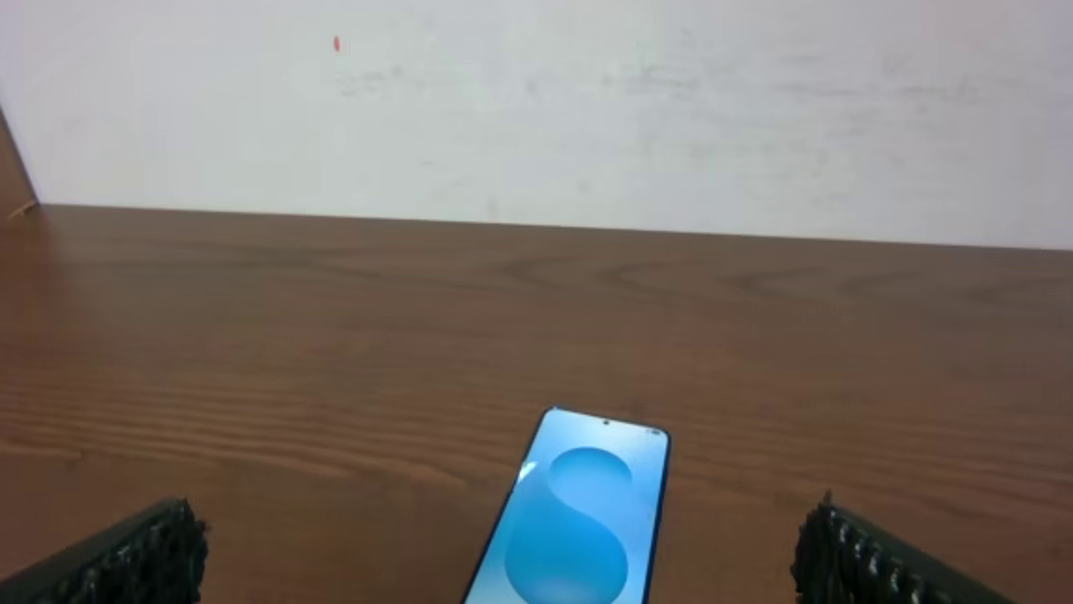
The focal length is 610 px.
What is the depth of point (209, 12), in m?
0.535
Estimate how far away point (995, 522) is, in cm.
30.4
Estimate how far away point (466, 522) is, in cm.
30.1
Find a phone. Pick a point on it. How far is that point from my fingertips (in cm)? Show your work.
Where the fingertips would meet: at (499, 535), depth ~ 9.5 cm
Phone: at (552, 603), depth ~ 25.6 cm
Forward = object depth - fingertip depth = 25.6 - 9.5 = 16.1 cm
Right of the fingertips ~ 2.0 cm
Down from the fingertips ~ 8.6 cm
Total distance = sqrt(forward**2 + right**2 + down**2) = sqrt(16.1**2 + 2.0**2 + 8.6**2) = 18.4 cm
